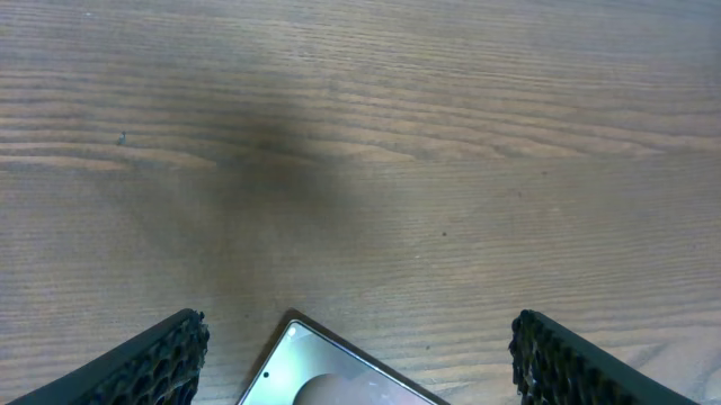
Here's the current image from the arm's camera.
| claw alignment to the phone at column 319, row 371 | Left 28 millimeters / down 133 millimeters. |
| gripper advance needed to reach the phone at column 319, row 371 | 95 millimeters. |
